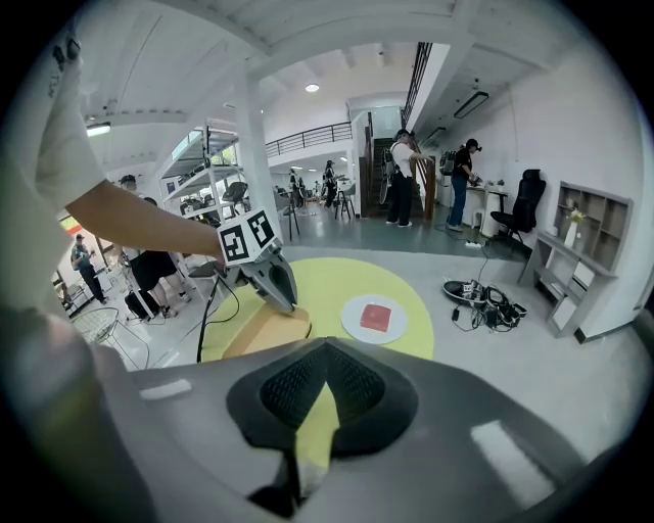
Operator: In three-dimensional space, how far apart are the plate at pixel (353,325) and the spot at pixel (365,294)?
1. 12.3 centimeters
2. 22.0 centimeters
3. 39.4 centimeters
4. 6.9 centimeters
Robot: 1. 12.3 centimeters
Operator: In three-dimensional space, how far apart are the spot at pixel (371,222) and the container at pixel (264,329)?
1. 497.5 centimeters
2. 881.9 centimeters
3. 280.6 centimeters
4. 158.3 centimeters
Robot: 3. 280.6 centimeters
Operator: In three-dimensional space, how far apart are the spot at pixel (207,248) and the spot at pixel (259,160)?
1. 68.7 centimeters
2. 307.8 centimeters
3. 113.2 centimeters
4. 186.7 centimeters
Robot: 4. 186.7 centimeters
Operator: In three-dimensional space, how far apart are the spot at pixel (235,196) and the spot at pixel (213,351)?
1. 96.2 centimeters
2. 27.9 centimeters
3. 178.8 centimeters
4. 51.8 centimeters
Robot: 3. 178.8 centimeters
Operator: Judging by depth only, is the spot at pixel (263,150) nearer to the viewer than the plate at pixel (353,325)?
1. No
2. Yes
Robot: 1. No
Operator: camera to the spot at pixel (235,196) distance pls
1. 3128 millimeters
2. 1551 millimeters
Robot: 2. 1551 millimeters
